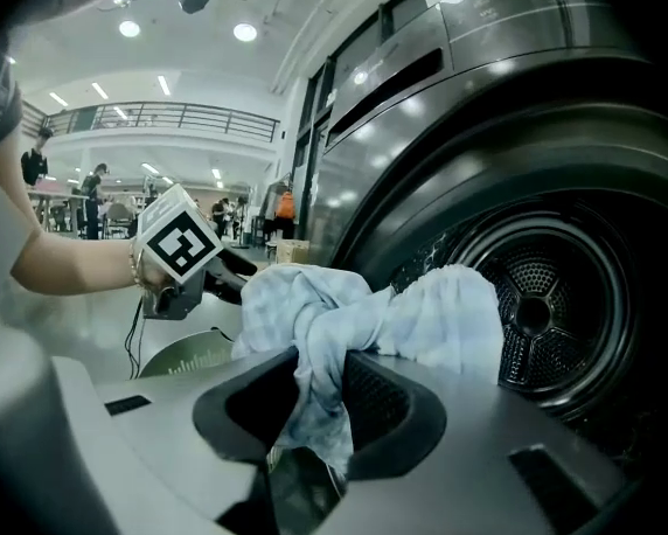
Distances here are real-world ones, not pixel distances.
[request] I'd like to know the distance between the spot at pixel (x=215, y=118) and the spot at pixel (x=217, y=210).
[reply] 263 cm
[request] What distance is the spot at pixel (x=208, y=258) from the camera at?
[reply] 17 cm
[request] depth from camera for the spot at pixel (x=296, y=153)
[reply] 361 cm
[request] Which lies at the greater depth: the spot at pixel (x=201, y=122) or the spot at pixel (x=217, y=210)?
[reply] the spot at pixel (x=217, y=210)
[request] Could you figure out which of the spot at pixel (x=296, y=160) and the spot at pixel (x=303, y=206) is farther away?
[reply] the spot at pixel (x=296, y=160)
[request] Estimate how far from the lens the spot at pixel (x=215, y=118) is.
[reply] 313 cm
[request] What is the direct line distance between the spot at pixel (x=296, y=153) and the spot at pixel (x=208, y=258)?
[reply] 441 cm
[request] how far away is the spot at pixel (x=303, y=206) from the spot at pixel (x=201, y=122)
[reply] 380 cm
